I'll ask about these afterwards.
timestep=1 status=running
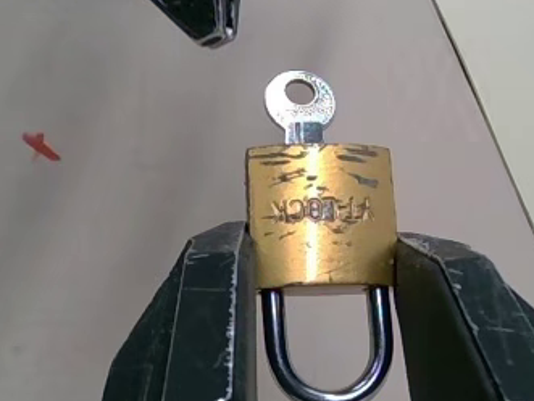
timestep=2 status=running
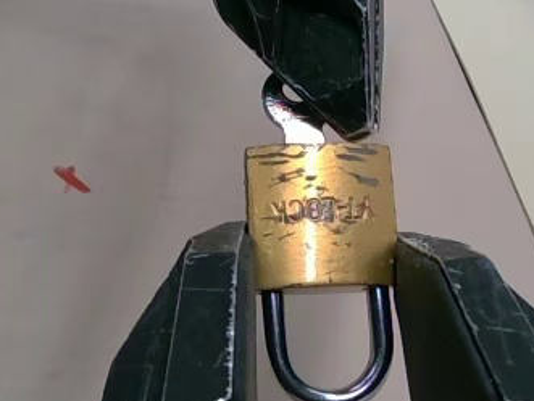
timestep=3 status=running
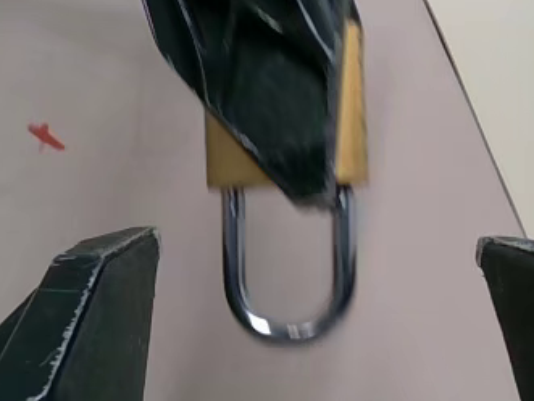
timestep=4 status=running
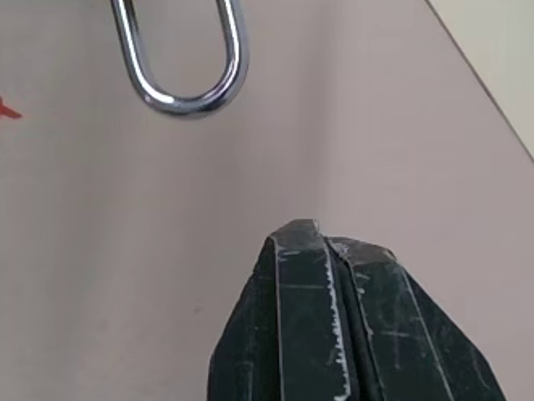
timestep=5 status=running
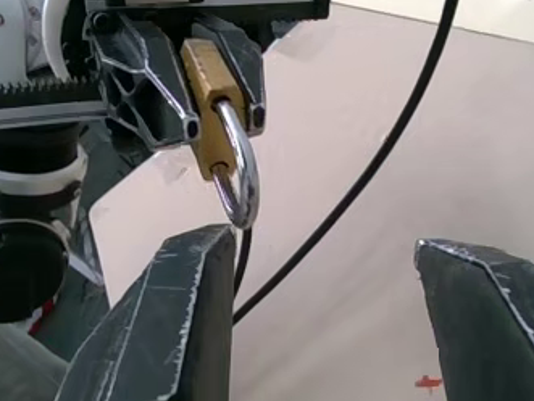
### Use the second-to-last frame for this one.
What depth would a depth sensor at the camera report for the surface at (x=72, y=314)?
22.0 cm

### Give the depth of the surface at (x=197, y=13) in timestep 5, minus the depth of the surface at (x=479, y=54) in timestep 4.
-12.0 cm

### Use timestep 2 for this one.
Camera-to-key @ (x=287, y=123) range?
11.8 cm

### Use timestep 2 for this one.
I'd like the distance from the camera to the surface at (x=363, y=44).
10.8 cm

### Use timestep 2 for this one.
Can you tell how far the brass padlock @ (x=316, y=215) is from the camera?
10.9 cm

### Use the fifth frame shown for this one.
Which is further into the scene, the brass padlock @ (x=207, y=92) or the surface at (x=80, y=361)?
the brass padlock @ (x=207, y=92)

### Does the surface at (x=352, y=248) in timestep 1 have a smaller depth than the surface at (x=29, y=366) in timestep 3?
no

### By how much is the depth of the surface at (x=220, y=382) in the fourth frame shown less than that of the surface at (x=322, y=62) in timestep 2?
4.2 cm

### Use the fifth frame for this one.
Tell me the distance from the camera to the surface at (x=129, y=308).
7.2 cm

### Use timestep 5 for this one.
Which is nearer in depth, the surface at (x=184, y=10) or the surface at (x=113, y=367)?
the surface at (x=113, y=367)

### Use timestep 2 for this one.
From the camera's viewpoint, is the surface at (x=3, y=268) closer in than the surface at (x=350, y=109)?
no

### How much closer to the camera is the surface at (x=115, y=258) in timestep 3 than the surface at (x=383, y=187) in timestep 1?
2.7 cm

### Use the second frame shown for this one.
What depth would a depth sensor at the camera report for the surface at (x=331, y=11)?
10.7 cm

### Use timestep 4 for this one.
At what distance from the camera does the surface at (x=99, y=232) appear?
23.5 cm

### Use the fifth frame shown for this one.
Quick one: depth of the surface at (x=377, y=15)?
63.7 cm

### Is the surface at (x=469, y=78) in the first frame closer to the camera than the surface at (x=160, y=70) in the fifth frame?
no

